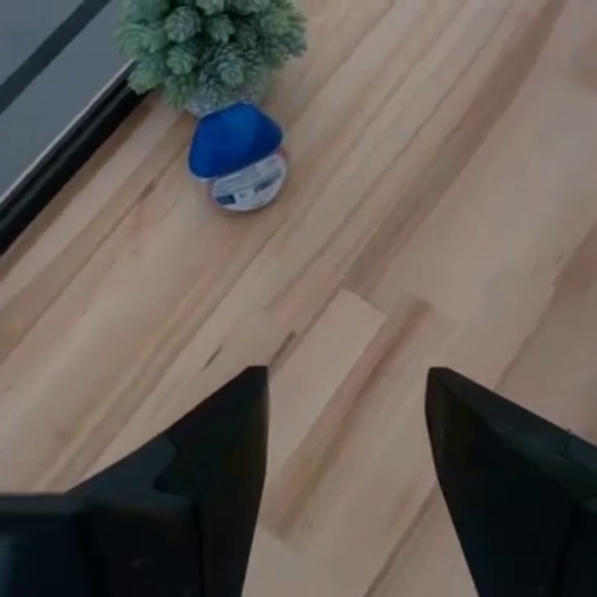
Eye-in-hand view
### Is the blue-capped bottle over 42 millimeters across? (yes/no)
yes

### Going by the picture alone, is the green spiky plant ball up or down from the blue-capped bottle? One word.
up

